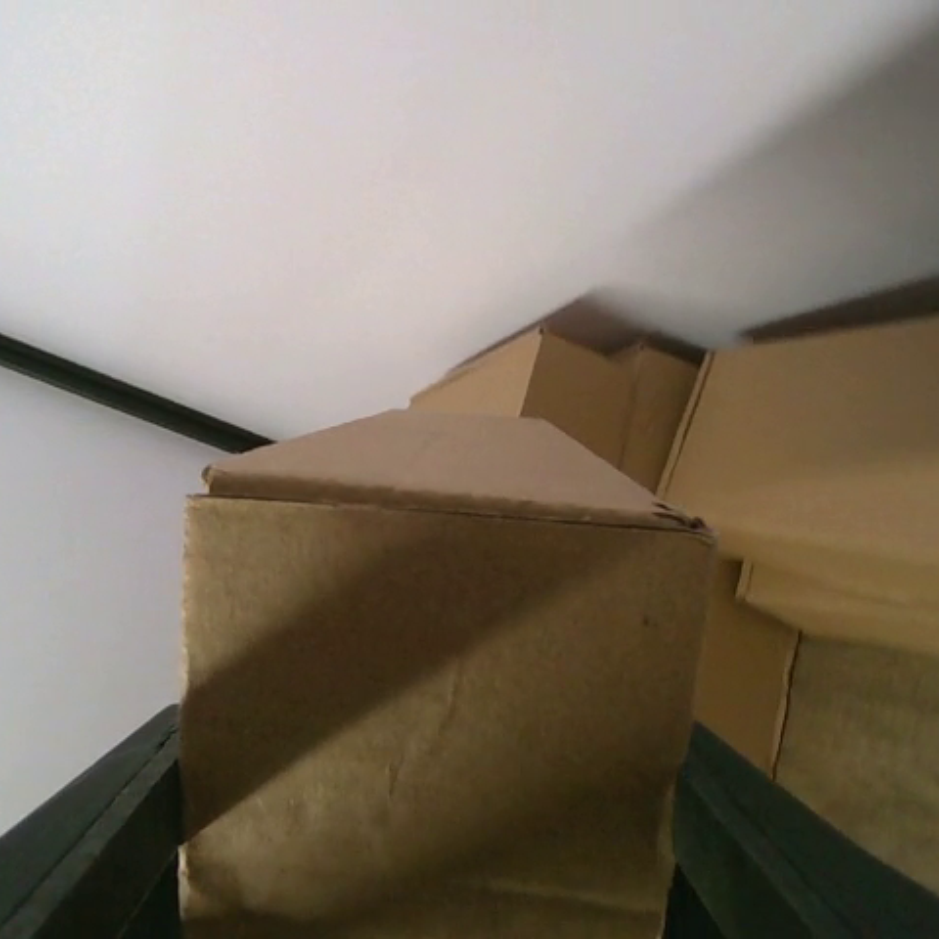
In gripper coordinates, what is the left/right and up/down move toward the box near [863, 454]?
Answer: You'd move 16.7 cm to the right and 4.3 cm down.
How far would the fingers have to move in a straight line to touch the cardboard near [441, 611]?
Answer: About 2.9 cm.
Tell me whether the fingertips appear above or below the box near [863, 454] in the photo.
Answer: The fingertips appear below the box near [863, 454] in the photo.
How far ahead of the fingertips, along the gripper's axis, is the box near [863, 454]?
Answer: Around 18.9 cm forward.
